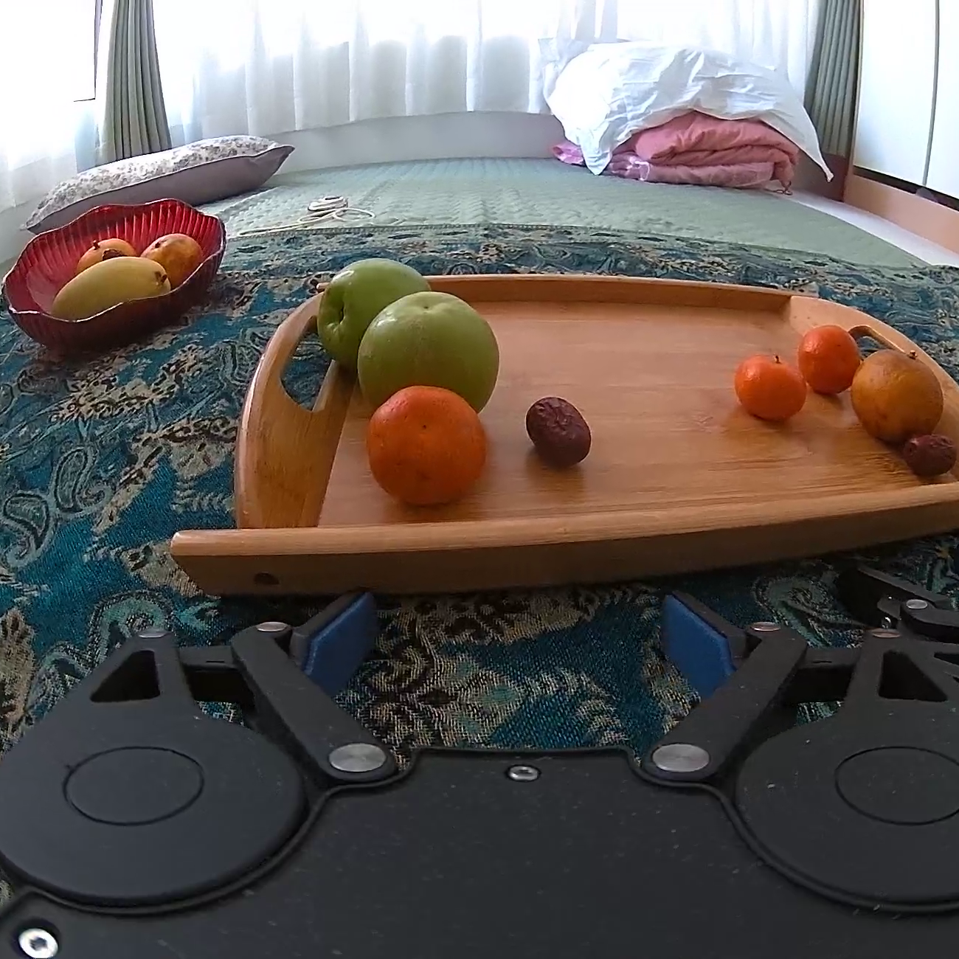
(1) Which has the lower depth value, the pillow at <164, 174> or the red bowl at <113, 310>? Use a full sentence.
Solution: Of the pillow at <164, 174> and the red bowl at <113, 310>, the camera is closer to the red bowl.
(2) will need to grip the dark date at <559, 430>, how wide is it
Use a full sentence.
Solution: The real width of the dark date at <559, 430> is roughly 22 millimetres.
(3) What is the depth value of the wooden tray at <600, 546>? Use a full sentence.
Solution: The wooden tray at <600, 546> sits 162 millimetres from the camera.
